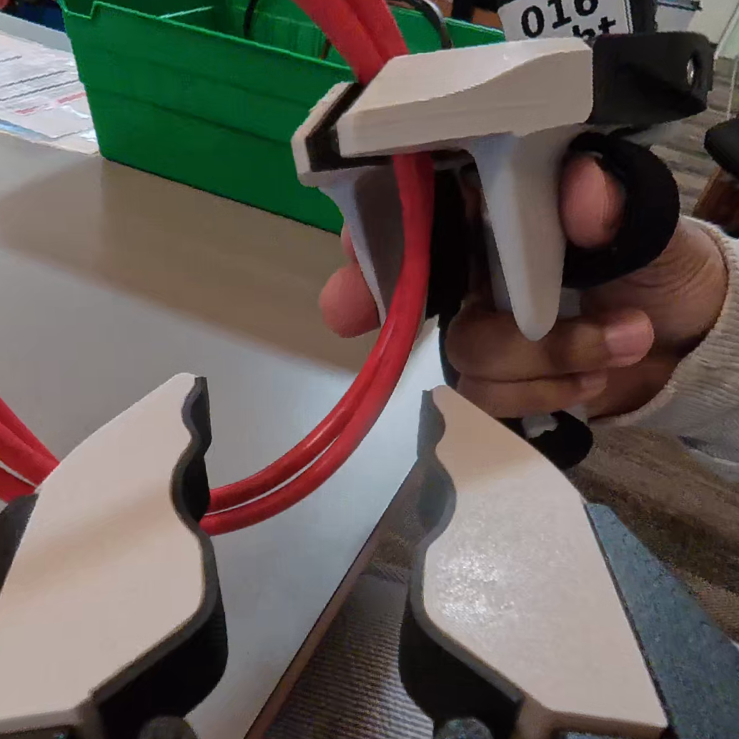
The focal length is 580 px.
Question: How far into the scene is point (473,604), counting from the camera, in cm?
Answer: Roughly 7.2 centimeters from the viewpoint.

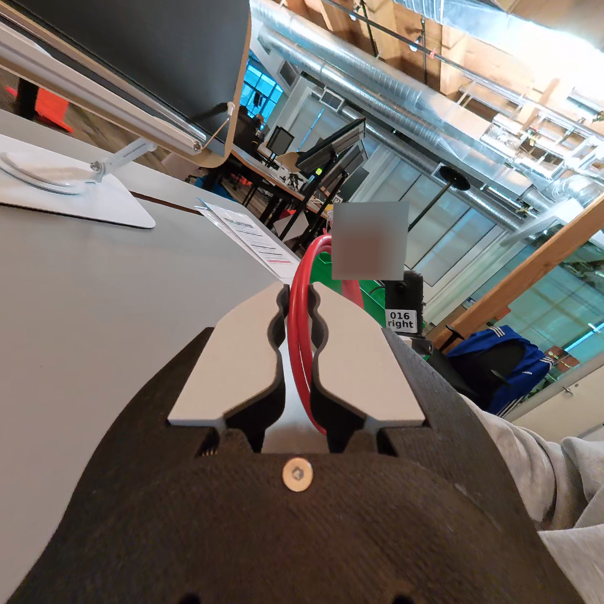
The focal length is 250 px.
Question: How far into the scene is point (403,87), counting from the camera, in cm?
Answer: Roughly 413.0 centimeters from the viewpoint.

